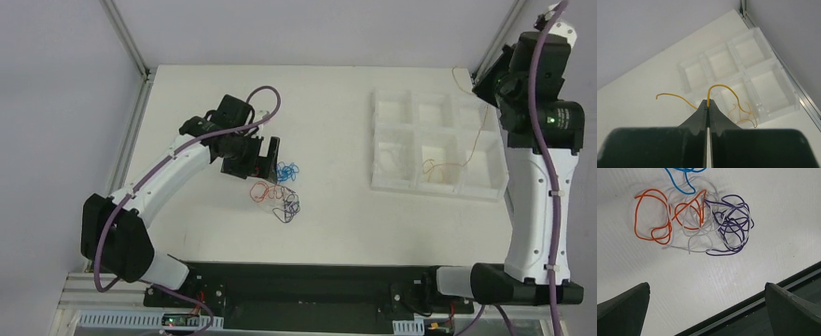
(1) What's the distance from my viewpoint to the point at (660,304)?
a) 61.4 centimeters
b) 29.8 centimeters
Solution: b
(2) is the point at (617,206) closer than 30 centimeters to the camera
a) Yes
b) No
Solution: a
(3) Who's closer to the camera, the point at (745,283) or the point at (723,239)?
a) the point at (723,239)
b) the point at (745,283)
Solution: a
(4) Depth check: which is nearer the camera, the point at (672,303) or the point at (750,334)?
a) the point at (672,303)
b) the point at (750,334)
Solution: a
